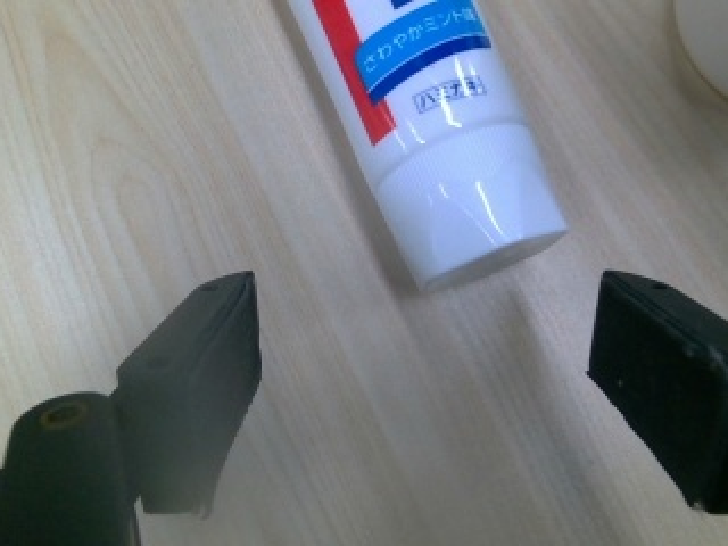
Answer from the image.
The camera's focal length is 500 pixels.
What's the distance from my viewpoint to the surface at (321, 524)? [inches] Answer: Around 5.2 inches.
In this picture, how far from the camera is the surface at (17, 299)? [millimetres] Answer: Around 143 millimetres.
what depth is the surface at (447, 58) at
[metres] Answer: Around 0.103 metres.
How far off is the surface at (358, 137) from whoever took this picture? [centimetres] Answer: Around 11.3 centimetres.
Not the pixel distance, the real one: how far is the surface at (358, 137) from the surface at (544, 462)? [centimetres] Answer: Around 9.8 centimetres.
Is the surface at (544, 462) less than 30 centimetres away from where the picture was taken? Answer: Yes.
